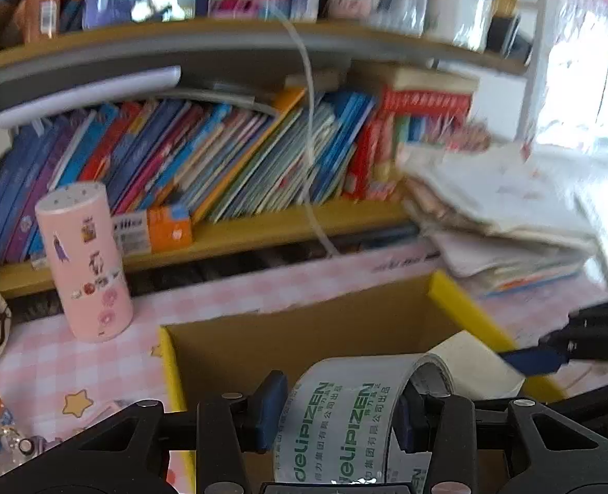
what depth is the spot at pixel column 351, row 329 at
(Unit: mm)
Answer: That's 323 mm.
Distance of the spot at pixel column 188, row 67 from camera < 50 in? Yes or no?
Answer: yes
